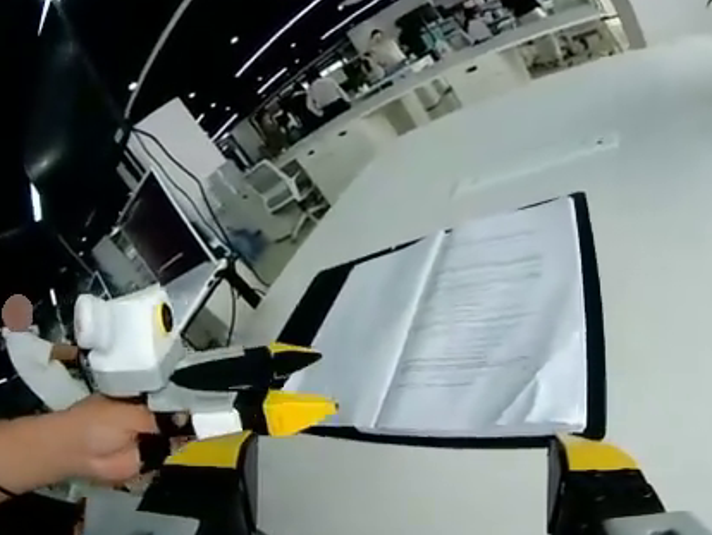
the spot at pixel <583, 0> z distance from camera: 106 inches
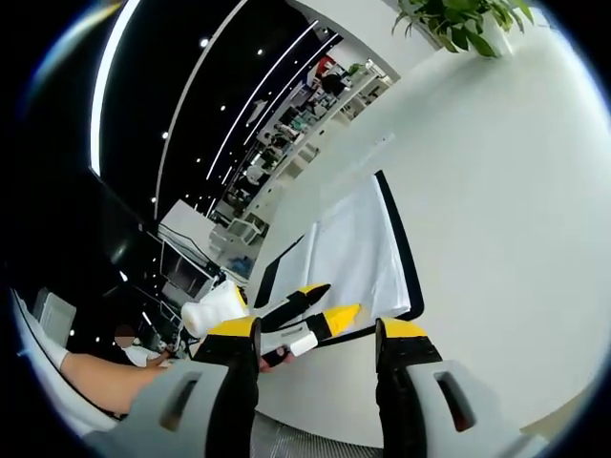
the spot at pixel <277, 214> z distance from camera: 42 inches
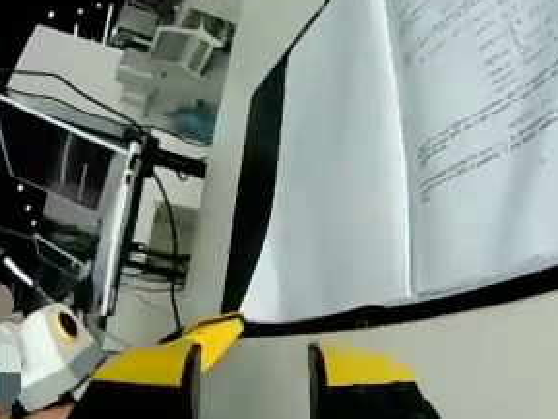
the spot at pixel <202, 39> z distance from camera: 118 inches
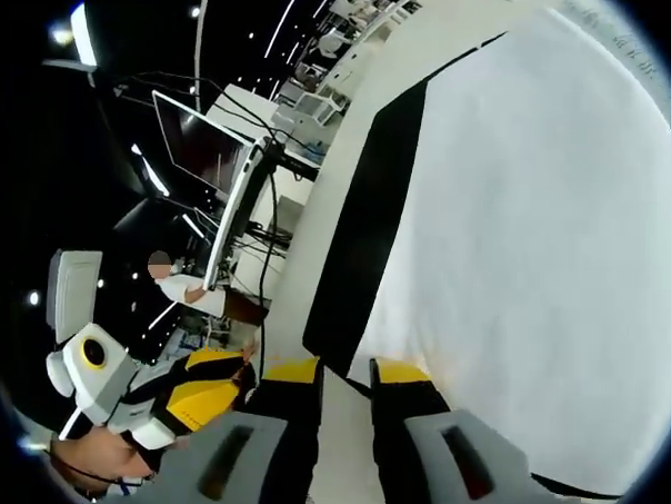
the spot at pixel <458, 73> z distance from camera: 6 inches
